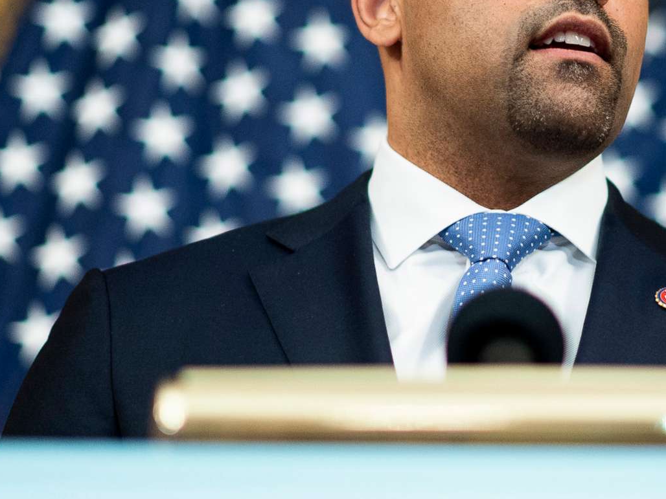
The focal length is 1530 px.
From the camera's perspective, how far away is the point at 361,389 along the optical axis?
115cm

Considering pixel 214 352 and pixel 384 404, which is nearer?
pixel 384 404

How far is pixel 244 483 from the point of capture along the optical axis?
1.05 meters

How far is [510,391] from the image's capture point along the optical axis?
1.15 m

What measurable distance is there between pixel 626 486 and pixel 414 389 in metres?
0.18

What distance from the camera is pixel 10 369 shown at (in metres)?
4.29

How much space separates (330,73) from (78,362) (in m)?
2.23

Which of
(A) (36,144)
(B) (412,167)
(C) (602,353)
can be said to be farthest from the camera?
(A) (36,144)

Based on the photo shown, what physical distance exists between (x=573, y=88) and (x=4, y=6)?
8.93 feet

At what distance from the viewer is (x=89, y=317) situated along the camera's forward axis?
2404mm

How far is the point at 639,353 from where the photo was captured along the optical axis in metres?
2.22

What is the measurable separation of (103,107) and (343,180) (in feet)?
2.41

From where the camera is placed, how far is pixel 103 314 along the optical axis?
7.88 feet

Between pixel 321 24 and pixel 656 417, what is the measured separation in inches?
135

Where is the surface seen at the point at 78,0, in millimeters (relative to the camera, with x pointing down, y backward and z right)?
(-723, -4520, -733)

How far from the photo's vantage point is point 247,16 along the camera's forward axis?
14.8ft

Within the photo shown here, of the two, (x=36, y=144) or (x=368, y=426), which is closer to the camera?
(x=368, y=426)

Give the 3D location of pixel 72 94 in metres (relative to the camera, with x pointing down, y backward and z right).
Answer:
(-0.44, -4.46, -0.74)

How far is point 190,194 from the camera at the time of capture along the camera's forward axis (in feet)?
14.4

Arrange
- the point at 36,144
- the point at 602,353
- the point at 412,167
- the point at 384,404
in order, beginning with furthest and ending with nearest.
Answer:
the point at 36,144 → the point at 412,167 → the point at 602,353 → the point at 384,404

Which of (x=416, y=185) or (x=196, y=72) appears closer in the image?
(x=416, y=185)

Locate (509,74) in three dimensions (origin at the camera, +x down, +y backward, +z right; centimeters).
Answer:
(-28, -245, 28)

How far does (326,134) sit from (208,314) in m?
2.07
